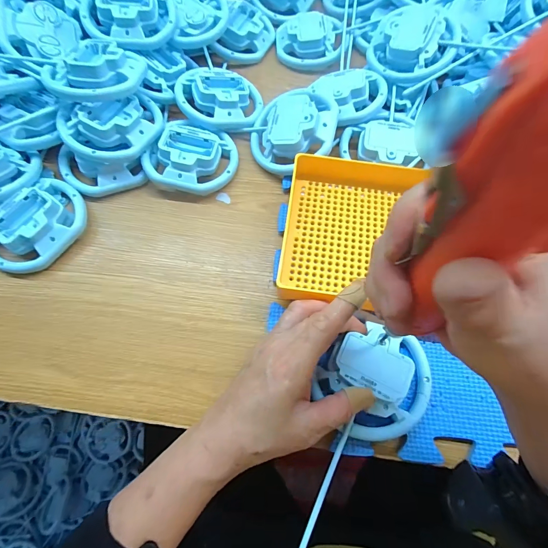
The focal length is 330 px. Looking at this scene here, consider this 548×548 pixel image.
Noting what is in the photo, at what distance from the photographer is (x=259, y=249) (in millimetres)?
349

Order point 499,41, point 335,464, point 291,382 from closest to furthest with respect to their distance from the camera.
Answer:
1. point 291,382
2. point 335,464
3. point 499,41

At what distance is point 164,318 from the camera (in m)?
0.313

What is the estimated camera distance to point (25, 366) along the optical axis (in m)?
0.295

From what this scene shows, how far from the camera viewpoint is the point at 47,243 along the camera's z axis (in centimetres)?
32.4

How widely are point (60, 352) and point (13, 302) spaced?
70 millimetres

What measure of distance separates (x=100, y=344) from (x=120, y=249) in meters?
0.098

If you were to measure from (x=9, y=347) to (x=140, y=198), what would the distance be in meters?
0.188

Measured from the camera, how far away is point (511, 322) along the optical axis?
0.123m

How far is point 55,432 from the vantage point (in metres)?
0.824

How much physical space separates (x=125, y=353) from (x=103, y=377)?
0.026 meters

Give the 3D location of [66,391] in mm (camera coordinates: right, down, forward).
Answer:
(-177, 100, 287)

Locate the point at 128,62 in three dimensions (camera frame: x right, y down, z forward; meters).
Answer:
(-0.157, -0.227, 0.353)

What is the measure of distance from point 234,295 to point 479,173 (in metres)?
0.258

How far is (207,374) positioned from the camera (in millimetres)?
296

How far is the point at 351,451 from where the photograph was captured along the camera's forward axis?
0.270 m

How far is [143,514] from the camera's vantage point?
0.214 metres

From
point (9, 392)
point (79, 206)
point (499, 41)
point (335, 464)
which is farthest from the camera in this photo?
point (499, 41)

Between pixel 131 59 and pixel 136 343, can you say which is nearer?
pixel 136 343

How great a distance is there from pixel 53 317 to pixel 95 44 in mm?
297

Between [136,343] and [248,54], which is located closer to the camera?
[136,343]

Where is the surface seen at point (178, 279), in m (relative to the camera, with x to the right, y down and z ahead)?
(-0.095, 0.005, 0.329)
